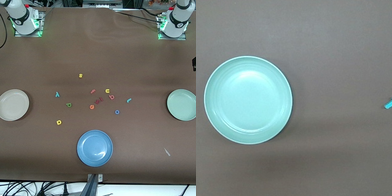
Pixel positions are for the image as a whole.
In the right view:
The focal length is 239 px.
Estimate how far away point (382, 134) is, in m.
0.560
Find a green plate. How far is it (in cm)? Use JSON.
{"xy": [248, 99], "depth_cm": 54.7}
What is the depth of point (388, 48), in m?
0.528
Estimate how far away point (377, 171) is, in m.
0.574
